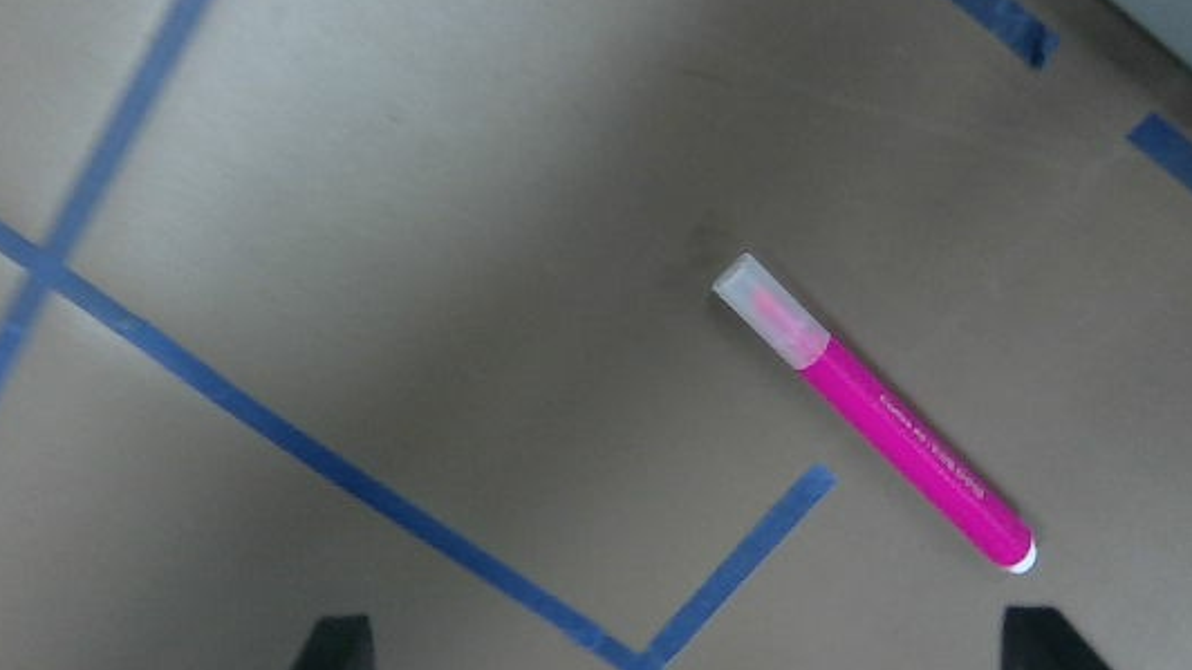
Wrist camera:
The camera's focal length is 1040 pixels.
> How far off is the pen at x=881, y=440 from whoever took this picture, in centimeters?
31.8 cm
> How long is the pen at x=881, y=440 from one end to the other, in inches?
5.4 in
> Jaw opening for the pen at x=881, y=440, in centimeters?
1.7 cm
